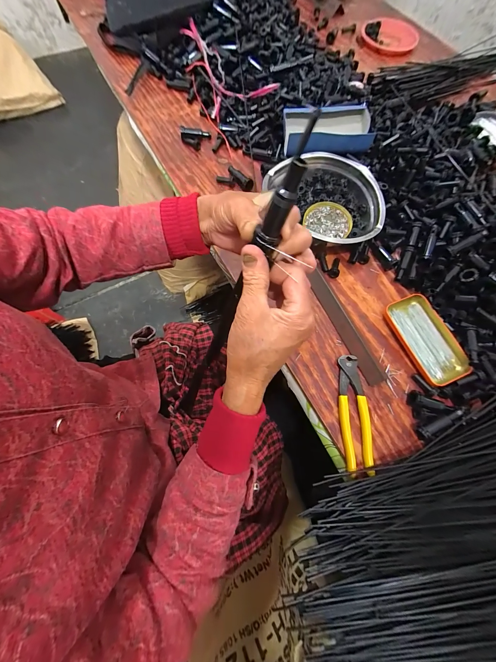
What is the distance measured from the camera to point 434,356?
1.383ft

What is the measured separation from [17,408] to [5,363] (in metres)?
0.033

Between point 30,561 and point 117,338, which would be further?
point 117,338

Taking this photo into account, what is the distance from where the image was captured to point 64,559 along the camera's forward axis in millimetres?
145

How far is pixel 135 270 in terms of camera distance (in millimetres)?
344

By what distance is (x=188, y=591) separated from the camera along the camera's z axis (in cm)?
21.0

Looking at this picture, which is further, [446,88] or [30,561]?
[446,88]

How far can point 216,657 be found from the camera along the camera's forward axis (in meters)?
0.512

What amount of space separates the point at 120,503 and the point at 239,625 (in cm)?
59.6

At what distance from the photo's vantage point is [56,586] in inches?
5.37

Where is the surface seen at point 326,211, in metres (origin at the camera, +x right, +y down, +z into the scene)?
(0.144, -0.219, 0.475)

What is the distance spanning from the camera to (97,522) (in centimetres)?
17.6

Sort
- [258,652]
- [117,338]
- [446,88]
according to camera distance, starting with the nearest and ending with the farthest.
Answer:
[258,652] < [446,88] < [117,338]

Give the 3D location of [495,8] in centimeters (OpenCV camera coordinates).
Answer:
(129.7, -168.7, 135.3)

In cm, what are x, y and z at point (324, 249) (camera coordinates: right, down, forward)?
(14.2, -15.1, 47.6)

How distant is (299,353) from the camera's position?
41.4cm

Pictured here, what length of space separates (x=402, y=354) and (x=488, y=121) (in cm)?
70.0

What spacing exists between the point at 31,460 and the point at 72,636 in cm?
9.5

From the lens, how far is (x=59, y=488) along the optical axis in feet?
0.565

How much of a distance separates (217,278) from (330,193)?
2.677 feet

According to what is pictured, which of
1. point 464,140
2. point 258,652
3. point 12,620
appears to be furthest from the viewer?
point 464,140

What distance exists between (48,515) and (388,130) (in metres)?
0.742

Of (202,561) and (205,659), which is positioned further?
(205,659)
